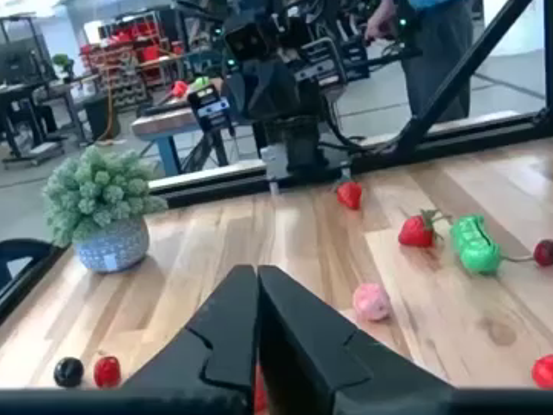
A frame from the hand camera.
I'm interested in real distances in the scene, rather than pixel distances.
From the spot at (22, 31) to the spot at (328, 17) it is 524 cm.
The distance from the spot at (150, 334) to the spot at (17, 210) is 451 cm.
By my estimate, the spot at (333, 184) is 75 cm from the camera.
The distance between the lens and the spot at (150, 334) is 45 cm.
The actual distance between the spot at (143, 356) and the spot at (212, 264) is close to 17 cm.
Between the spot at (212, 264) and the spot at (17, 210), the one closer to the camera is the spot at (212, 264).
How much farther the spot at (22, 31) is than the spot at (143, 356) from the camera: 438 cm.
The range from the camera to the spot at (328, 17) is 59 cm.
